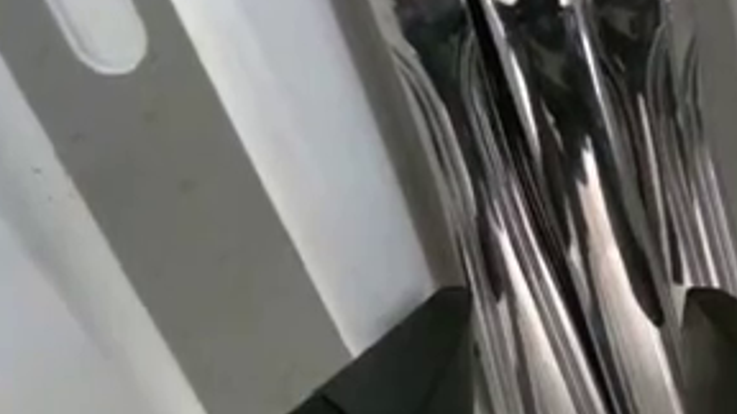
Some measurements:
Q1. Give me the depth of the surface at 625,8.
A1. 9.6 cm

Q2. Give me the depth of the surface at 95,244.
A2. 13.7 cm

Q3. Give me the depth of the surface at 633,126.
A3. 10.2 cm

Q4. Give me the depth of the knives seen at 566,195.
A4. 10.8 cm

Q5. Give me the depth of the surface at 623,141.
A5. 10.3 cm

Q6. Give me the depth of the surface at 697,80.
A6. 10.1 cm

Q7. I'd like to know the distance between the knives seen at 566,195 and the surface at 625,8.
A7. 2.5 cm

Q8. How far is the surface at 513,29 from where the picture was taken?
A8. 9.9 cm

